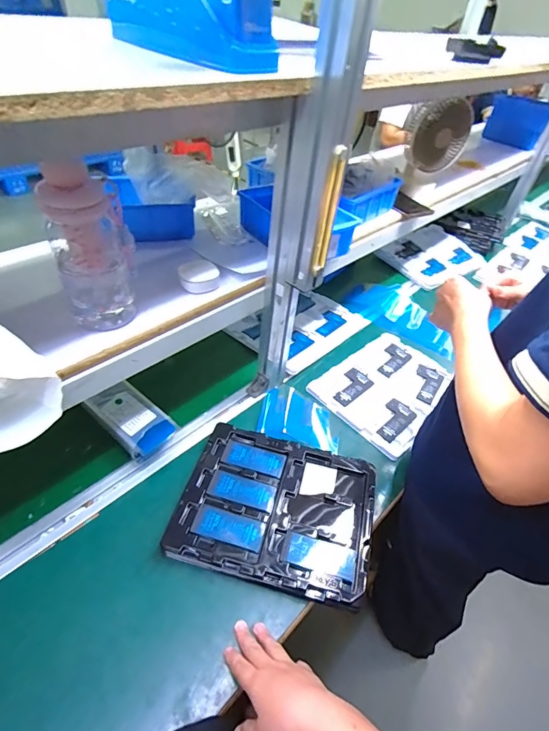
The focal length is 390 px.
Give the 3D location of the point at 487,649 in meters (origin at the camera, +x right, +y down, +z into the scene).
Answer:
(0.783, 1.046, 1.380)

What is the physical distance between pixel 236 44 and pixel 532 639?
6.120 feet

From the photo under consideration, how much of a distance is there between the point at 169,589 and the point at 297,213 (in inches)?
20.25

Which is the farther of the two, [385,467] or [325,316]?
[325,316]

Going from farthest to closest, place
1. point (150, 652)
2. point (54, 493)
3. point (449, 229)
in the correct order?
point (449, 229) → point (54, 493) → point (150, 652)

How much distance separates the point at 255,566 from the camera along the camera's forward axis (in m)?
0.507

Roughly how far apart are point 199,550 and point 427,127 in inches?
37.51

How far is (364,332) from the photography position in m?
0.937

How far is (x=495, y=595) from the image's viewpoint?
4.744 ft

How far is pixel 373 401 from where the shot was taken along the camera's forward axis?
0.766 meters

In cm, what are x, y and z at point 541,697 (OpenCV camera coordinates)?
(88.8, 110.4, 123.7)

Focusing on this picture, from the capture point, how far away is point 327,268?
0.726 metres

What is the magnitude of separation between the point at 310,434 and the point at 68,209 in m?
0.469

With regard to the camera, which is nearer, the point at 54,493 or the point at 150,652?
the point at 150,652

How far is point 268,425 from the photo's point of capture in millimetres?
679

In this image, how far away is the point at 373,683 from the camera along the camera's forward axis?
101.8 cm

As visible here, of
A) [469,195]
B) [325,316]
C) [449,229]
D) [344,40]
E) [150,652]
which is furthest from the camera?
[449,229]

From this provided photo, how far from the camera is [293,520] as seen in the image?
21.82 inches

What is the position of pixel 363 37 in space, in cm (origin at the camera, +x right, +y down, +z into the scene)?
(8.7, -31.9, 38.7)

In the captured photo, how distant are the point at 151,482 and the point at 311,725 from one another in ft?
1.237

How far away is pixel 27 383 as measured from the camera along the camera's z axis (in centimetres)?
37.9

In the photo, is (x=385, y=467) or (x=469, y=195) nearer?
(x=385, y=467)

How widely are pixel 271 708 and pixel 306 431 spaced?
0.382 meters
